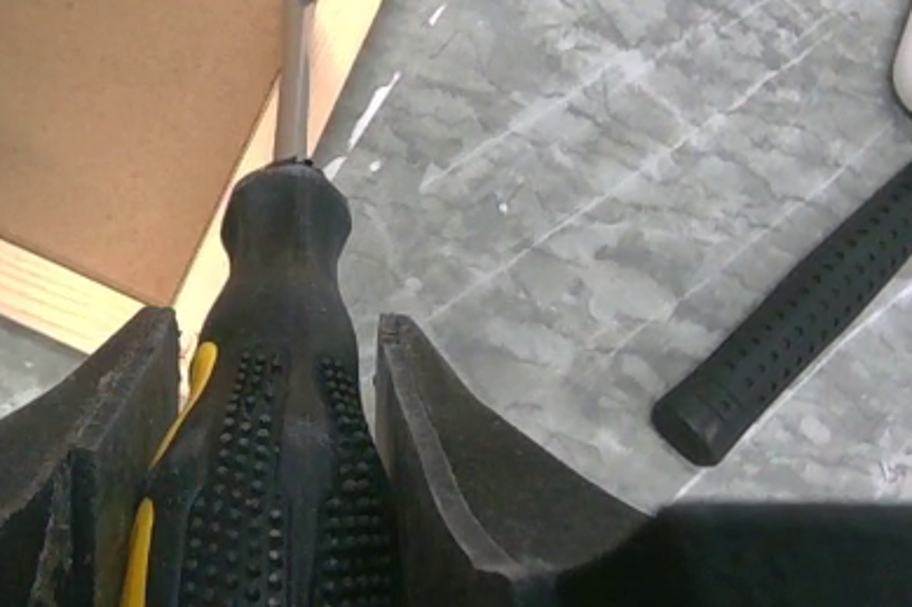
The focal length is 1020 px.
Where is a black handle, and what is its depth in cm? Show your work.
Pixel: (709, 411)
Edges: (795, 266), (850, 321)
Apparent size = √((850 − 795)² + (321 − 266)²) = 78 px
Actual size ≈ 2.0 cm
Distance = focal length × actual size ÷ apparent size = 1020 × 2.0 ÷ 78 = 26.2 cm
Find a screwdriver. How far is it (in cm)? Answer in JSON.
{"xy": [259, 605], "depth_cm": 10.1}
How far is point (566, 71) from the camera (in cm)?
27.8
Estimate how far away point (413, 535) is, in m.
0.096
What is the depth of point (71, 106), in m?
0.235
